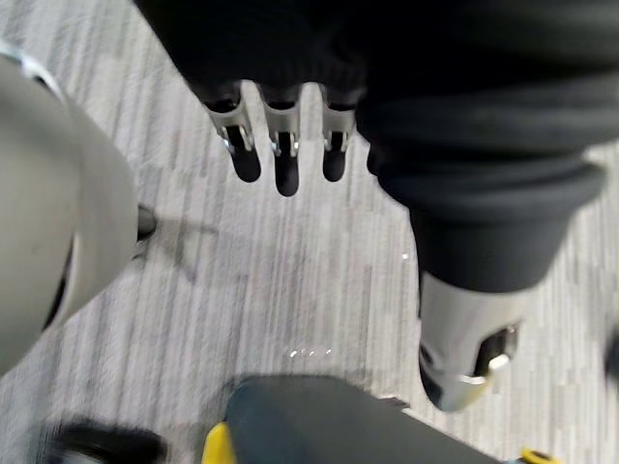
- closest between point 353,347 and point 90,69: Point 90,69
- Distance (point 184,396, point 90,69): 0.55 m
- 3D distance between point 177,445 and point 353,347: 0.37 m
